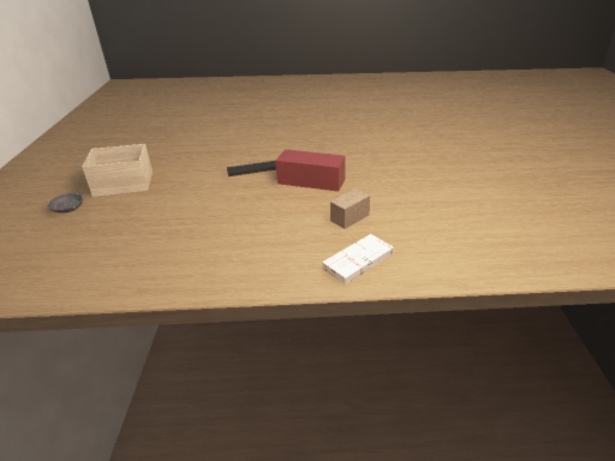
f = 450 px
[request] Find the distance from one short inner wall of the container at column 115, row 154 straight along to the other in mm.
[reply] About 95 mm
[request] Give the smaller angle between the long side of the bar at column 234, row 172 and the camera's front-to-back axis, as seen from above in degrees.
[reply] About 78 deg
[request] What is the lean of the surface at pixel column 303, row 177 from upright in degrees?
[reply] About 0 deg
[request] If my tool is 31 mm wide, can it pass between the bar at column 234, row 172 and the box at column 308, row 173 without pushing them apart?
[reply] No
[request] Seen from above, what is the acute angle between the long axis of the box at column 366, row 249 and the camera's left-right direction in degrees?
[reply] About 40 deg
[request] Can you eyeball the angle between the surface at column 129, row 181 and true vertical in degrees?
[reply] About 0 deg
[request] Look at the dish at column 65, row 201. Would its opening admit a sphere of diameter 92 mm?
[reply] No
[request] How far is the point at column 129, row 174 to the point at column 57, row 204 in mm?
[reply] About 134 mm
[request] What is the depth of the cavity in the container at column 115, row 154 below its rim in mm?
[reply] About 60 mm
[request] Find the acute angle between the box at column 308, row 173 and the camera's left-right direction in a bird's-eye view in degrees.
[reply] About 18 deg
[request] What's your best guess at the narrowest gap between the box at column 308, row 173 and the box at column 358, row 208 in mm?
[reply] About 65 mm
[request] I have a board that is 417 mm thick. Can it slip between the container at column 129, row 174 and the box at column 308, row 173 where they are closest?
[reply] No
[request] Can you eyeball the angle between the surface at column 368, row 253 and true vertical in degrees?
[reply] About 89 deg
